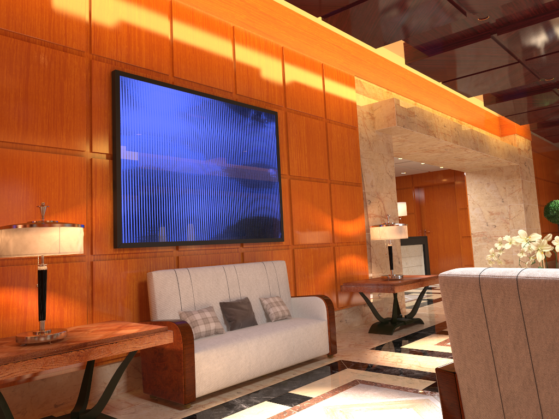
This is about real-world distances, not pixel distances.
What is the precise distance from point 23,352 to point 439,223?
13.6m

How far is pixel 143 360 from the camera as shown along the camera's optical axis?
3.62 m

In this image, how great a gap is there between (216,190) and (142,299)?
4.05 feet

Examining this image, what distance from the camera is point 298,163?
5710 mm

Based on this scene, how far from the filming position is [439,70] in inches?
251

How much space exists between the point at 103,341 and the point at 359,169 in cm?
462

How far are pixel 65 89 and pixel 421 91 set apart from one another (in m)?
6.59

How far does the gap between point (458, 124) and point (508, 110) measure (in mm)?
859

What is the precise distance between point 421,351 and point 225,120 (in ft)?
9.70

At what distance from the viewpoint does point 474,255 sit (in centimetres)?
1223

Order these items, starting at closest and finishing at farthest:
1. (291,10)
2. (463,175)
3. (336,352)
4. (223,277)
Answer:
(223,277) < (336,352) < (291,10) < (463,175)

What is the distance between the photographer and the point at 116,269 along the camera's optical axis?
12.5 feet

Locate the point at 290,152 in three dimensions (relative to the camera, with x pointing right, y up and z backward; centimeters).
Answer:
(13, 44, -563)

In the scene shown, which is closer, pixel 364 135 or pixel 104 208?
pixel 104 208

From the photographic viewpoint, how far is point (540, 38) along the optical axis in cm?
551

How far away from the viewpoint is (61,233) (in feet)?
8.92

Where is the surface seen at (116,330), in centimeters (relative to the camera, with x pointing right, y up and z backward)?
(-103, -89, -305)

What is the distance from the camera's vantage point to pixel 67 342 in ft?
8.89

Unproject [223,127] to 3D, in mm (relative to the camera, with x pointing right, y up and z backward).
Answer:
(-554, 617, -4792)

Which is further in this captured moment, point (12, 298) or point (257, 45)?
point (257, 45)

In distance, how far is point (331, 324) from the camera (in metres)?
4.59

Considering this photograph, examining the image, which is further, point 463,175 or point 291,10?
point 463,175

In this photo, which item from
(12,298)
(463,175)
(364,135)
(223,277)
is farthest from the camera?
(463,175)
